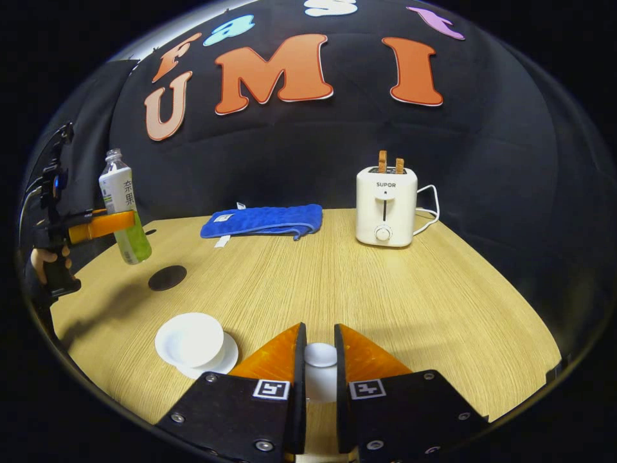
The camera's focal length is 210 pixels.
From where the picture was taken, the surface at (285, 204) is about 0.69 m away.
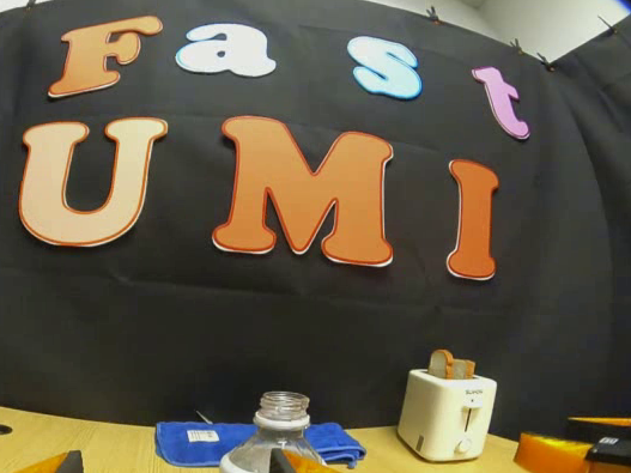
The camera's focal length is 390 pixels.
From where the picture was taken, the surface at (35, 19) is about 0.69 m away.
